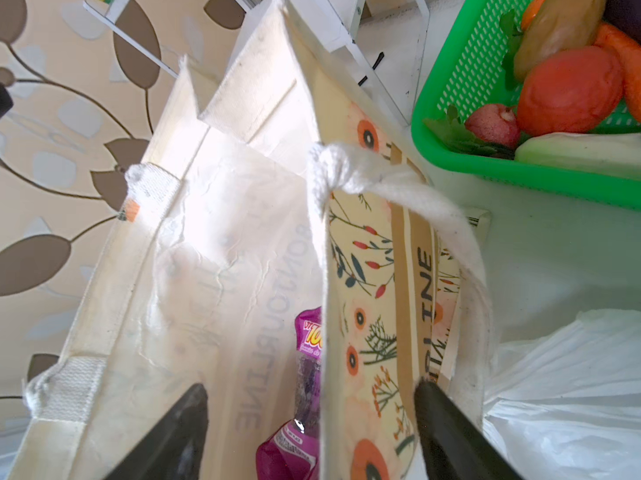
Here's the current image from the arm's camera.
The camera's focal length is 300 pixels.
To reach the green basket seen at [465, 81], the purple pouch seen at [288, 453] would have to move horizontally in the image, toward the right.
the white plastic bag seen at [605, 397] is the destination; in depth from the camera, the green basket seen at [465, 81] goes closer
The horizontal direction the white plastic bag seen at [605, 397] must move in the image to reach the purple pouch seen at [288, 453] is left.
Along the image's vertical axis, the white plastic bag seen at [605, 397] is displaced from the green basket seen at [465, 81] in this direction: down.
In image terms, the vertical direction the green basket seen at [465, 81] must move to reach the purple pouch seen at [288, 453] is down.
